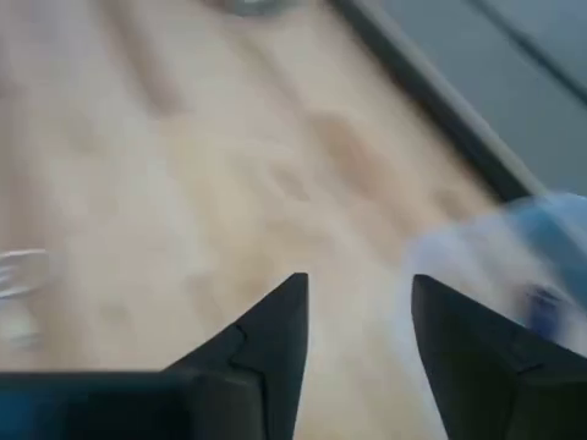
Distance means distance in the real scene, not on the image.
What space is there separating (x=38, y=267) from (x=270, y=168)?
0.18 meters

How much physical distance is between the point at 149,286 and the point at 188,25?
283 mm

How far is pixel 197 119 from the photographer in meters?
0.36

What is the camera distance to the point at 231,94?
0.38m

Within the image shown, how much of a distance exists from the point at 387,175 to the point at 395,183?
0.01 m

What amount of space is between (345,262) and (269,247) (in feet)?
0.19

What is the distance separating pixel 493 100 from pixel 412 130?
4.896ft

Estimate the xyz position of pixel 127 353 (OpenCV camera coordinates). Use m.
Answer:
(-0.107, 0.087, 0.265)

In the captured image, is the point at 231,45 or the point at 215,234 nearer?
the point at 215,234

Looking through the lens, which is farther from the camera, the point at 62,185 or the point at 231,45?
the point at 231,45

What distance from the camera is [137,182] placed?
0.33 metres

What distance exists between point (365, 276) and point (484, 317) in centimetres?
21.9

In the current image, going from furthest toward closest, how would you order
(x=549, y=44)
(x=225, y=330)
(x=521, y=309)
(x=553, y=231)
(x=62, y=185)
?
1. (x=549, y=44)
2. (x=62, y=185)
3. (x=521, y=309)
4. (x=553, y=231)
5. (x=225, y=330)

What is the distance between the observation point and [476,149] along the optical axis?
33.5cm

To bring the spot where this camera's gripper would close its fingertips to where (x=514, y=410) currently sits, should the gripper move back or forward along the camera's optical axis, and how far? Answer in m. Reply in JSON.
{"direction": "back", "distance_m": 0.051}

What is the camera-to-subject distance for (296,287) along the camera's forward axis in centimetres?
9.5

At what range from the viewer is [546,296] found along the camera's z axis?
11.15 inches

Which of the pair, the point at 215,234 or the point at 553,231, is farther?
the point at 215,234

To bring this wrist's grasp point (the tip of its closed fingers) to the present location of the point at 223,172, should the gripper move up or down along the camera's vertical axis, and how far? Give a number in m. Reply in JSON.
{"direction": "up", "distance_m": 0.058}

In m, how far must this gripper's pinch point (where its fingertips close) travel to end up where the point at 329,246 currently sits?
0.20

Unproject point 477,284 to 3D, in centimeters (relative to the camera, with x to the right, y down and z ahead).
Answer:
(13.9, 4.8, 28.9)

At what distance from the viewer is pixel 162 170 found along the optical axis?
1.095 feet

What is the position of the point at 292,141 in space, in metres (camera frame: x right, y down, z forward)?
(0.000, -0.069, 0.351)

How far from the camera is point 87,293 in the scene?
0.28 m

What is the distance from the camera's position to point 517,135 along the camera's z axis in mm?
1510

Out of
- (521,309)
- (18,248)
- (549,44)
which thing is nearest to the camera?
(521,309)

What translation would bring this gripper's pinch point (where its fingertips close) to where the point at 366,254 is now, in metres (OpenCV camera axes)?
(0.037, 0.007, 0.193)
